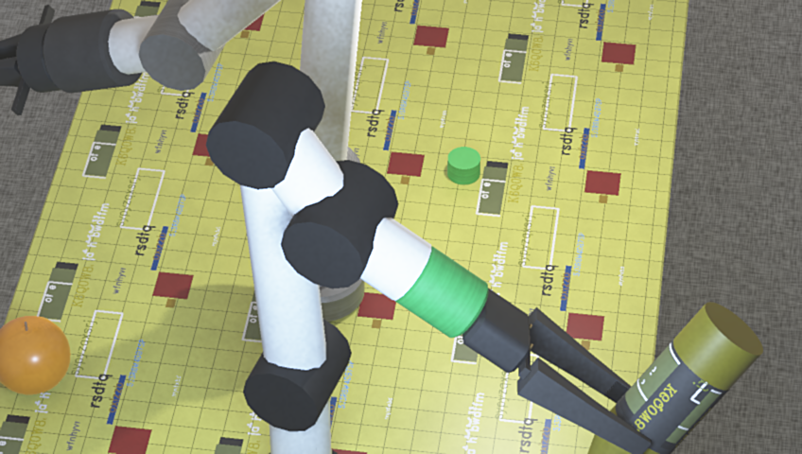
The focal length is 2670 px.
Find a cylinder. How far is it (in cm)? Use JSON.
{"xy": [463, 165], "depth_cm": 270.7}
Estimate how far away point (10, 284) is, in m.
3.705
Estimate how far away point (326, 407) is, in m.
2.314
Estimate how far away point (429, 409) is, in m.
2.504
